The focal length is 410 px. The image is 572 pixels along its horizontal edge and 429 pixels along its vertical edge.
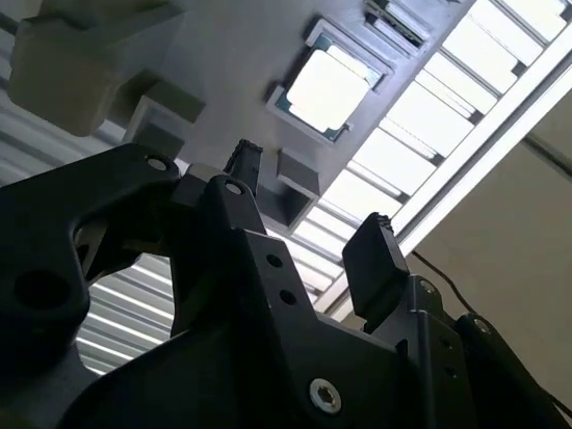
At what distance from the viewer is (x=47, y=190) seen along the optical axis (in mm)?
80

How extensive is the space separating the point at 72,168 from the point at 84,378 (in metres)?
0.046

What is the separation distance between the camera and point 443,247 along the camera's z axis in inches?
54.41

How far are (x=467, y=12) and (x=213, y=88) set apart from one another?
0.545 ft

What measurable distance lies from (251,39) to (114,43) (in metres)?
0.122

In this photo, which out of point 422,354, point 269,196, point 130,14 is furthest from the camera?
point 269,196

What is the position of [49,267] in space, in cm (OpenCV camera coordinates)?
(-3.7, 0.8, 6.6)

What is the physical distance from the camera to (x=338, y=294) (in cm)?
37.7

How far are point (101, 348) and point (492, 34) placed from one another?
44.2 cm

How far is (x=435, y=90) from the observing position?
0.279 meters

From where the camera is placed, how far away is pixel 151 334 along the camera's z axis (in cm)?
41.1

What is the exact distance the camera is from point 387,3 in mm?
243

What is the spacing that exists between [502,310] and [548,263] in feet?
0.819

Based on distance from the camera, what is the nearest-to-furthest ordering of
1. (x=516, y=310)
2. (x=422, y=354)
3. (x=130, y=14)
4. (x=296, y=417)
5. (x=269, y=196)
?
(x=296, y=417) → (x=422, y=354) → (x=130, y=14) → (x=269, y=196) → (x=516, y=310)

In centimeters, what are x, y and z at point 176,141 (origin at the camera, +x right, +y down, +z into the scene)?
(-7.6, -5.1, 28.8)

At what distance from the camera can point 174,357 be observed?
0.217 feet

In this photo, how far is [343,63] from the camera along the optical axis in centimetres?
25.1

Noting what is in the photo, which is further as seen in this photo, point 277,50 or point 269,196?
point 269,196

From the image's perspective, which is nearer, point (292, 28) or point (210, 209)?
point (210, 209)

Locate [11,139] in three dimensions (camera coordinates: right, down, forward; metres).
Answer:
(-0.199, -0.054, 0.301)

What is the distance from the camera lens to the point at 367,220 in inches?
6.06

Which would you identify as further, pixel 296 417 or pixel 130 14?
pixel 130 14
